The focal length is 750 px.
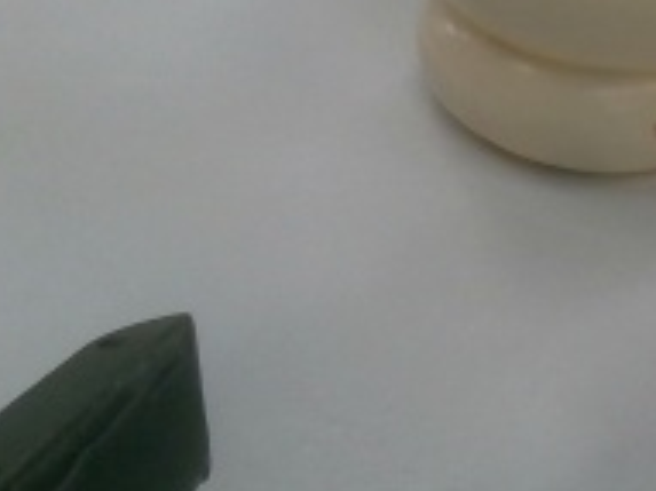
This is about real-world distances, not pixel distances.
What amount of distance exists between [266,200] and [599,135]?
8.8 cm

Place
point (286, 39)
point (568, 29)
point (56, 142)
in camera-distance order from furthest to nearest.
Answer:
point (286, 39) → point (56, 142) → point (568, 29)

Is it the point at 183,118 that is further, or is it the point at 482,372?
the point at 183,118

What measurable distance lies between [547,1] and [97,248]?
0.404 feet

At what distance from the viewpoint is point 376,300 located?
17.7 cm

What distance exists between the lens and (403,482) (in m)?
0.144

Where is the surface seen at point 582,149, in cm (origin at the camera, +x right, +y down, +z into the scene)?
(6.6, -2.5, 18.8)

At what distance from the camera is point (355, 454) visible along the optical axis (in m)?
0.149

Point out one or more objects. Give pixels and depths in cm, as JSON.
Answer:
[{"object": "pen holder", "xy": [616, 25], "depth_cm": 16.4}]

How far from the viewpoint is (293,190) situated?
8.14 inches

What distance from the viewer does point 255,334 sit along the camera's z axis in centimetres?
17.3

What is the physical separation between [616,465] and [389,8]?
0.188 meters

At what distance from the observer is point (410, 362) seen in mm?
164

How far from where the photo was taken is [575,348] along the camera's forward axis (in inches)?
6.39

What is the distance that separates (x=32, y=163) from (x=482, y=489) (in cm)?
15.2

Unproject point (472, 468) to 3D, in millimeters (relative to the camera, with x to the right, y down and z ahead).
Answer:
(29, 45, 144)

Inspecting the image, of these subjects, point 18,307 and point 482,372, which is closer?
point 482,372

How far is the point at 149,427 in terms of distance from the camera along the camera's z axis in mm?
83
